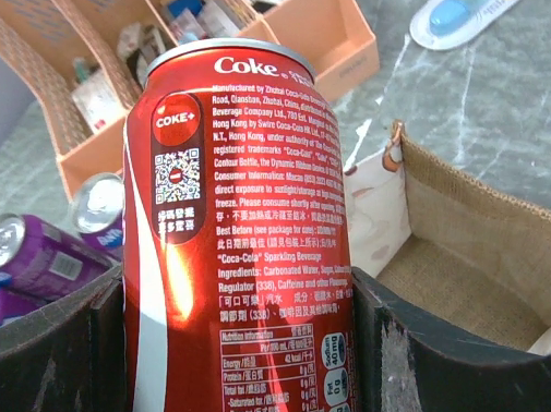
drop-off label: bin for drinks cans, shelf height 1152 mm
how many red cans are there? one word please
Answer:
one
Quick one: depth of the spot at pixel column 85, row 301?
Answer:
0.096 m.
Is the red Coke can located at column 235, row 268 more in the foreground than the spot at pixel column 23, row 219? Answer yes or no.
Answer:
Yes.
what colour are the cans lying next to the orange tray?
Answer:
purple
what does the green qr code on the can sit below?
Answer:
the qr code is black and white, not green, and it sits below the coke+ logo.
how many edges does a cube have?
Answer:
twelve edges
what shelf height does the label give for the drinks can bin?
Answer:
the label gives a shelf height of 1152 mm.
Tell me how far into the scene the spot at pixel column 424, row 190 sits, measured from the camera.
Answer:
0.262 m.
